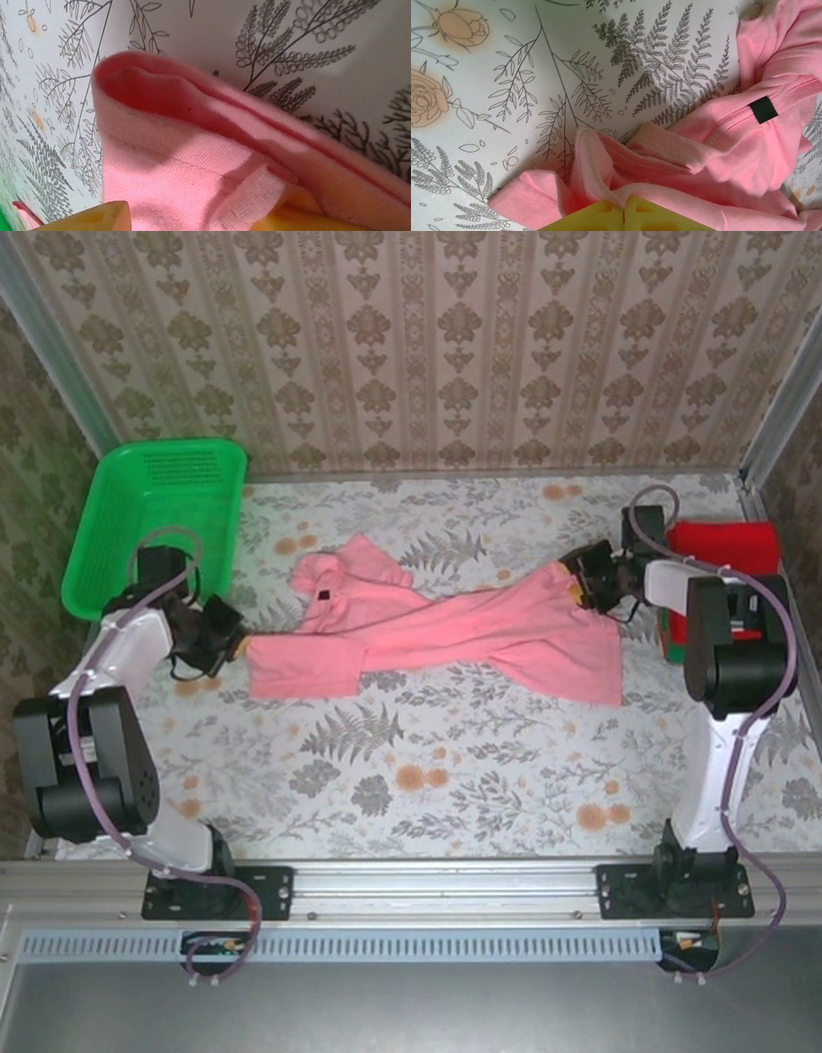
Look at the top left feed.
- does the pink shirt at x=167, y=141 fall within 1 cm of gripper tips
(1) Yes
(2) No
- 2
